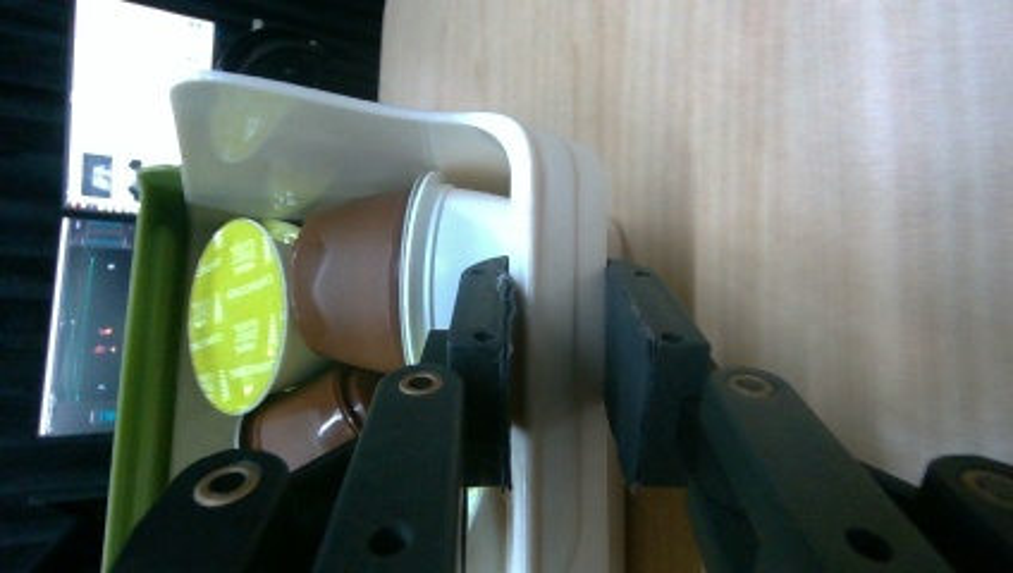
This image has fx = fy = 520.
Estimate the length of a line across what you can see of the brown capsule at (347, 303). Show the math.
Real span ~ 3.4 cm
Edges: (346, 360), (350, 203)
Apparent span = sqrt((350 - 346)**2 + (360 - 203)**2) = 157 px
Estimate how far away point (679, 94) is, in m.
0.138
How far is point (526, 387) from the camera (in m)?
0.083
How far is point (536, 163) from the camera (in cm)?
8.5
